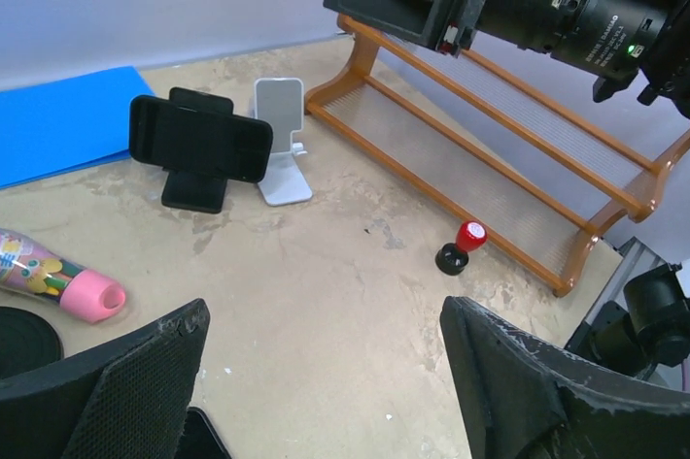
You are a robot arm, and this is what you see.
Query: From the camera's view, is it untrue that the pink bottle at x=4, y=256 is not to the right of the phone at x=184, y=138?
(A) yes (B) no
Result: (B) no
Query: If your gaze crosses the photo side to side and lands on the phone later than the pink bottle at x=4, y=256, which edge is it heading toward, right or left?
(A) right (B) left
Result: (A) right
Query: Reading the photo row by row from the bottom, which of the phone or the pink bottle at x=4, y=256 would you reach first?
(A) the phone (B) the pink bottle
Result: (B) the pink bottle
